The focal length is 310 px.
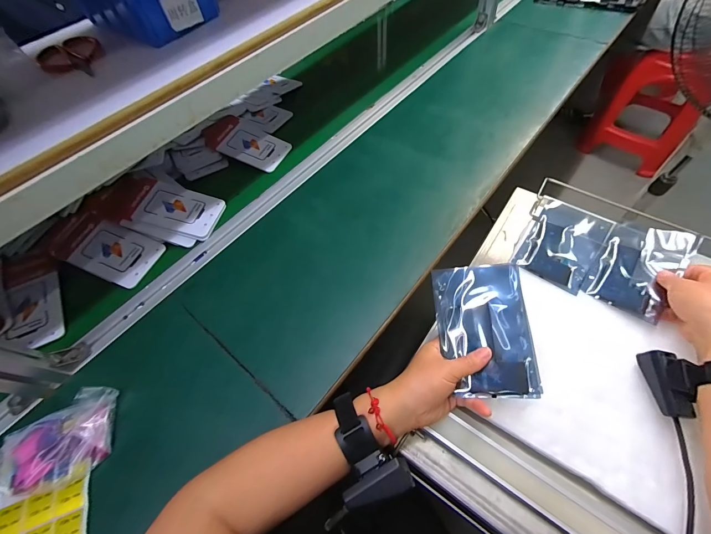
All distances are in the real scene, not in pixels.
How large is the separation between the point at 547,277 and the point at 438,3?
3.899 ft

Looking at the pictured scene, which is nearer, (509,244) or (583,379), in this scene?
(583,379)

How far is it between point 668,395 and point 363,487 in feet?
1.13

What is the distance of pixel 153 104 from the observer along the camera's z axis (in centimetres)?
36.8

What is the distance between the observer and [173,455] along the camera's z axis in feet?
1.24

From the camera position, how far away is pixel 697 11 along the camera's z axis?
0.96 meters

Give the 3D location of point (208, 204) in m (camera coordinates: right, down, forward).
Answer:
(-0.263, -0.113, 0.554)

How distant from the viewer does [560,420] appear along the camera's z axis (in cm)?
35.4

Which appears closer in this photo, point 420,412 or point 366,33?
point 420,412

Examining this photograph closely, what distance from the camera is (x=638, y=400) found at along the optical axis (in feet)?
1.19

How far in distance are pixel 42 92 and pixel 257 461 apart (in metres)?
0.52

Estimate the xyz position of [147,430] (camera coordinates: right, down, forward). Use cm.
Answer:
(-25.9, 20.3, 38.6)

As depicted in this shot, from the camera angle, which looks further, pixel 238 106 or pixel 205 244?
pixel 238 106

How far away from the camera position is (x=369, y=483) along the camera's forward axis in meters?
0.31

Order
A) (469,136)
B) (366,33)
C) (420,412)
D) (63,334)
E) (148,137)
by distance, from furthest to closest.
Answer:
(366,33) → (469,136) → (63,334) → (148,137) → (420,412)

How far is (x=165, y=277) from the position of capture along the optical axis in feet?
1.63

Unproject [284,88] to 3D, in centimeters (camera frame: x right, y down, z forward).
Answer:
(-16.8, -42.3, 73.5)

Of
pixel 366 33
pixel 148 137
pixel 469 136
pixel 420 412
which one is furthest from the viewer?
pixel 366 33

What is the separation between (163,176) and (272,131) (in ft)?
0.76

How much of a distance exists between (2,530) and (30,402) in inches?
5.27

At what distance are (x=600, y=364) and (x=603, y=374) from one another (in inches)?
0.44

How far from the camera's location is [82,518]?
335 millimetres

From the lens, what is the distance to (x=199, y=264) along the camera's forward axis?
507 mm
